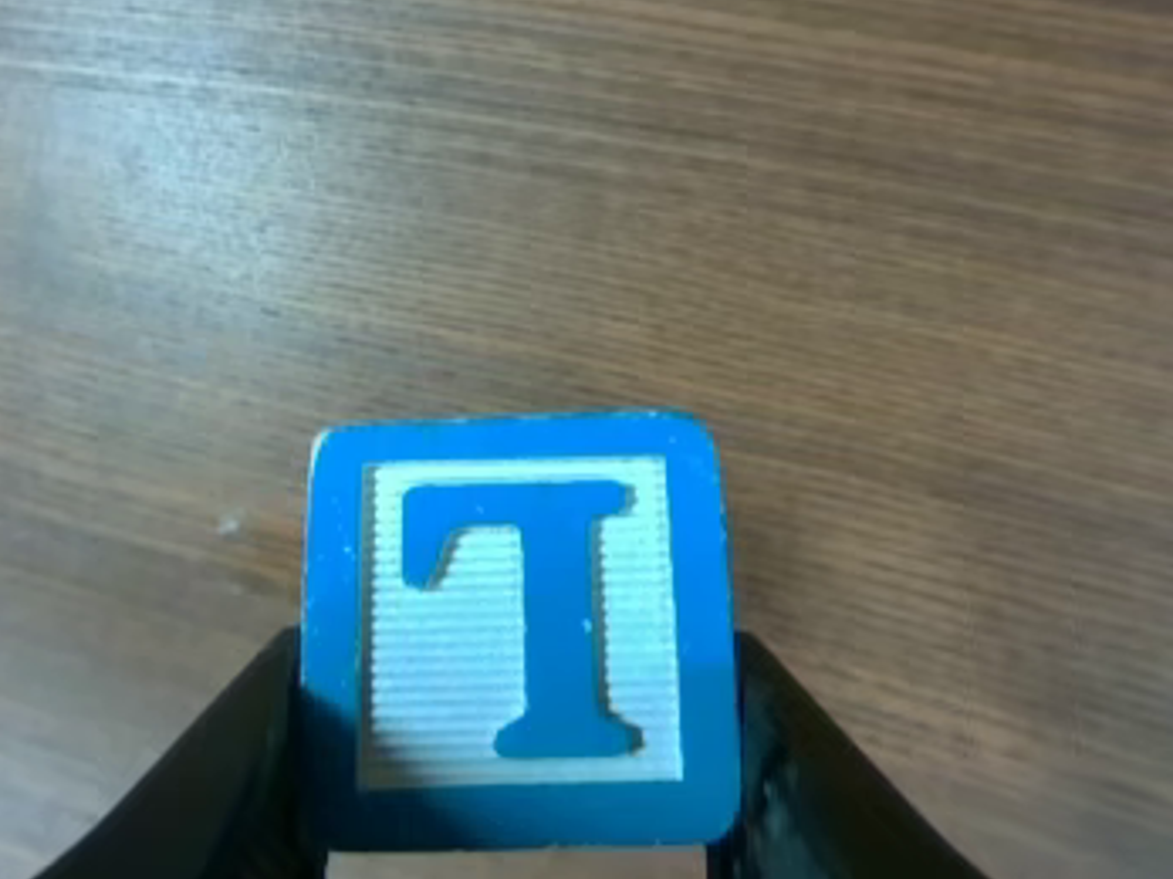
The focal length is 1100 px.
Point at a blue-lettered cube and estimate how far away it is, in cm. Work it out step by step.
Position in the image: (518, 721)
Opposite edges: (303, 635), (732, 627)
Size in pixels = sqrt((732 - 303)^2 + (635 - 627)^2) = 429 px
True size ≈ 3.2 cm
Distance = focal length * true size / size in pixels = 1100 * 3.2 / 429 = 8.2 cm
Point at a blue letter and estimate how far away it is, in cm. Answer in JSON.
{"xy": [549, 508], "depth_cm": 8.4}
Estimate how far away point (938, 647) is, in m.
0.215
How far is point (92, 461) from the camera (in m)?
0.256
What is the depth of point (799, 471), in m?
0.222
